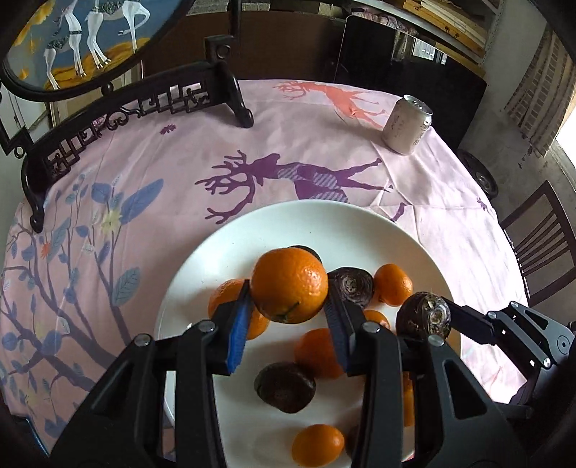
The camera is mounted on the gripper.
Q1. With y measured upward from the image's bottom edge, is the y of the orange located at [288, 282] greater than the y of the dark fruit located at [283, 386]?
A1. Yes

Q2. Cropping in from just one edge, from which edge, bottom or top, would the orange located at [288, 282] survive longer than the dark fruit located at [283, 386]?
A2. Bottom

